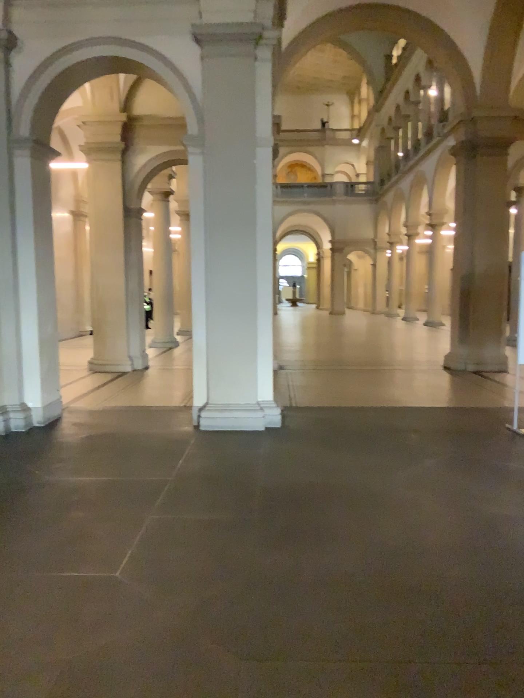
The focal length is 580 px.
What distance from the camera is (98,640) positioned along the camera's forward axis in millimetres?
2521

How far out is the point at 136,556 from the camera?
3312mm

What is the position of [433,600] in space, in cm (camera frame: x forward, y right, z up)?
(284, 85, -127)

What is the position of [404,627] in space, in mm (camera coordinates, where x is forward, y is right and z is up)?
(2625, 651, -1301)

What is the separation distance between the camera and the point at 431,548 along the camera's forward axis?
3.39 metres

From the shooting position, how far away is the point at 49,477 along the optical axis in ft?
15.3

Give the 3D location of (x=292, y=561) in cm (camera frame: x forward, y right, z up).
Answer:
(323, 17, -124)

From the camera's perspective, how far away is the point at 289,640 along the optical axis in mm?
2520

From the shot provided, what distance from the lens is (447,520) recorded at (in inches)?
149

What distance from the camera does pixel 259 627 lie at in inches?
103

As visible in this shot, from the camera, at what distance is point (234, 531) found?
3641mm

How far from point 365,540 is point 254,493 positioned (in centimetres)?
107

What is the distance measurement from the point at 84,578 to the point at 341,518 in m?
1.67

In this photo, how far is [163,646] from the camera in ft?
8.14
